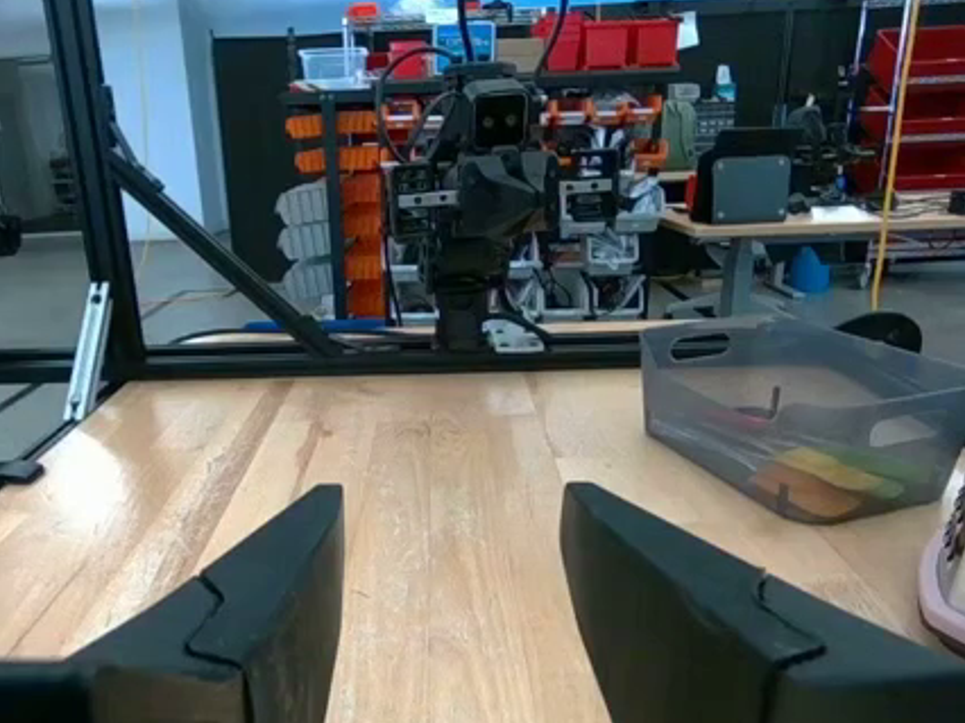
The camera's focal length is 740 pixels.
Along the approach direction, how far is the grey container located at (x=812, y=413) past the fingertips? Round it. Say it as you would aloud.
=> twelve inches
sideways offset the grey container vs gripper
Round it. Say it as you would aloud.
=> right: ten inches
